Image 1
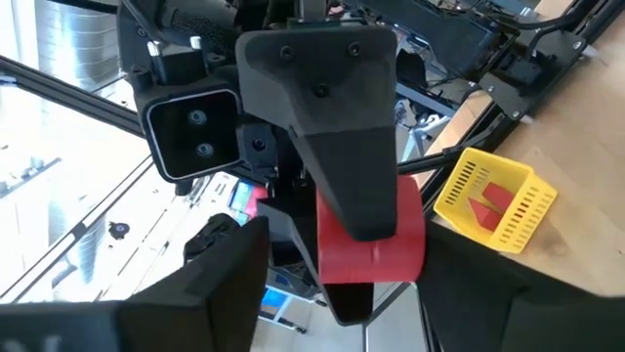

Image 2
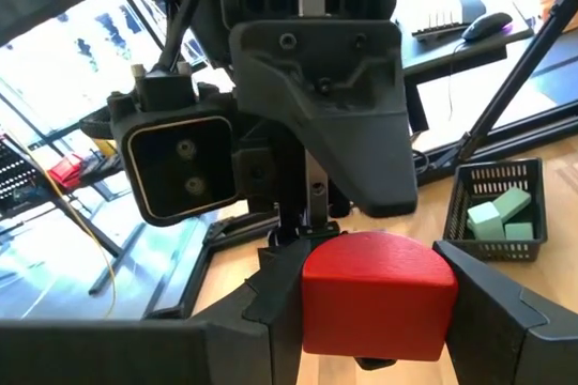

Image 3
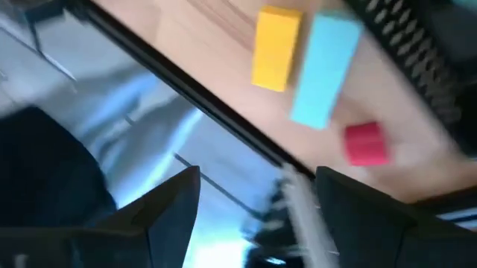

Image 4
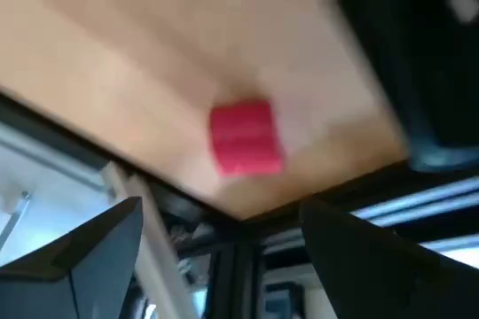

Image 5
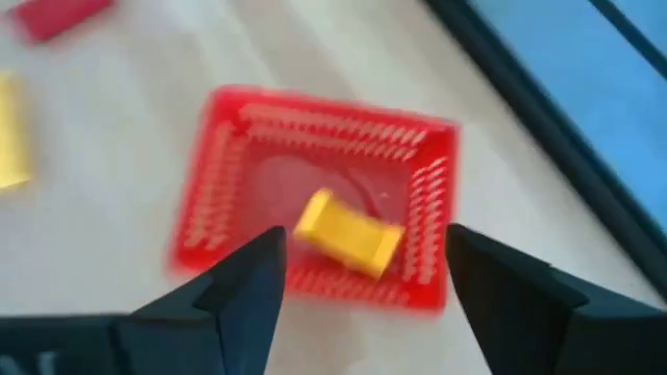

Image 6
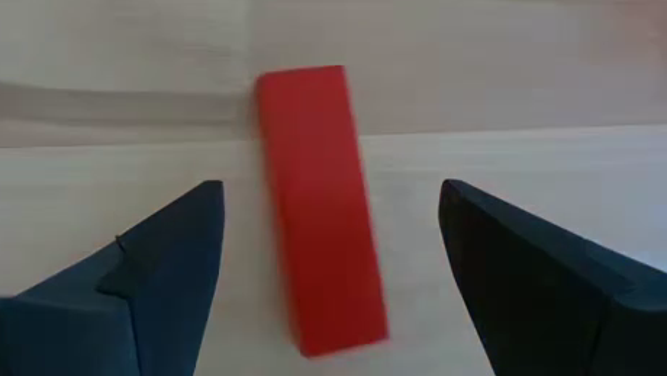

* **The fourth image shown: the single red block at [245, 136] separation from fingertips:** 4 cm
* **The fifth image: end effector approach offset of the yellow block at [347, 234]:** 9 cm
